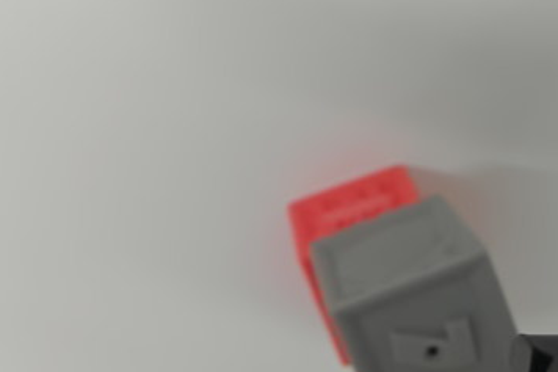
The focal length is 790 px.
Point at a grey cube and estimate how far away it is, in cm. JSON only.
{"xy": [413, 313], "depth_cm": 25.9}
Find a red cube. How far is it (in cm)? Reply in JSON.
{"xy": [345, 211], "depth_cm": 33.5}
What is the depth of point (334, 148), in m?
0.352
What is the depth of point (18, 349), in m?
0.388
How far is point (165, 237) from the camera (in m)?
0.368
